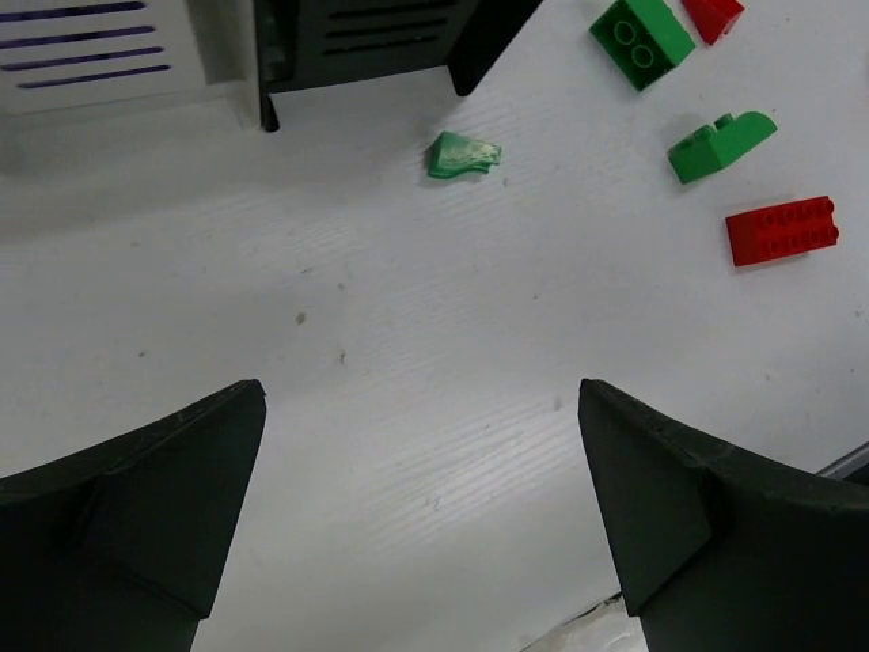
(1) What is the Euclidean distance from the gripper fingertips to the white container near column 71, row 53?
Solution: 16.1 cm
(2) How far are the fingers' ends from the lego near column 797, row 227?
Solution: 29.0 cm
